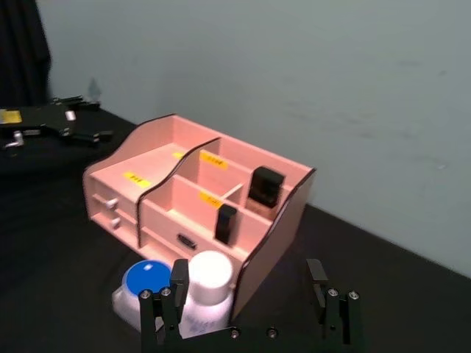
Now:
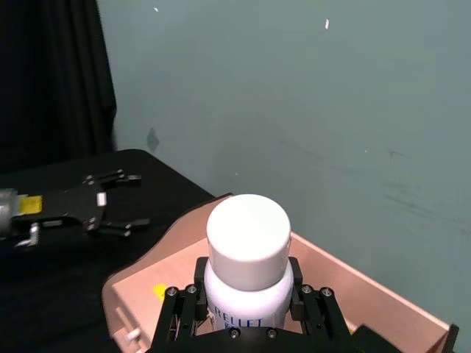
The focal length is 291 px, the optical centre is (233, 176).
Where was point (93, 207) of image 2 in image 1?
[65, 120]
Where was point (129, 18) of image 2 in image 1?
out of view
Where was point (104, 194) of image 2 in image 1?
[72, 112]
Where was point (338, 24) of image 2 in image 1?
out of view
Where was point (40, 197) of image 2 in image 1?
[17, 111]
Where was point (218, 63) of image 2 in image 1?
[156, 14]
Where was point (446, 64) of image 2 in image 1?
[316, 15]
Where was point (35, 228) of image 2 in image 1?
[18, 134]
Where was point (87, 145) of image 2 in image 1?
[22, 98]
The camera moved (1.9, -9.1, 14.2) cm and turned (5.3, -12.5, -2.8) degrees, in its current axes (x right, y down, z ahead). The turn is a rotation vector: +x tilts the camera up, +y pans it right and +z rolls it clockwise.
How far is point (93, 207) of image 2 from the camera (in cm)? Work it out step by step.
Same point in image 1: (65, 120)
Lens distortion: small
With the camera's turn undone = (65, 120) rotated by (-5.3, 12.5, 2.8) degrees = (145, 146)
Parallax in y = 146 - 207 = -61 px
Pixels from centre = 146 - 176 = -30 px
Depth = (focal length * move down - pixels from centre * move ahead) / parallax = (291 * (-9.1) - (-30) * 14.2) / (-61) = (-2648.1 - (-426)) / (-61) = -2222.1 / (-61) = 36.4 cm
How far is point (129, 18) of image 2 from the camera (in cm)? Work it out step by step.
Same point in image 1: out of view, so can't triangulate
Depth by eye: about 74.7 cm
